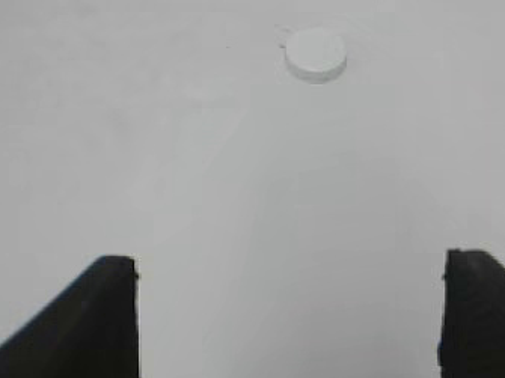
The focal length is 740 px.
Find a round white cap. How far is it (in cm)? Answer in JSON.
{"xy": [317, 48], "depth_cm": 47.1}
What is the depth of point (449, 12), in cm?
50.5
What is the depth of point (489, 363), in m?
0.099
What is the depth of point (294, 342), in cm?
36.0
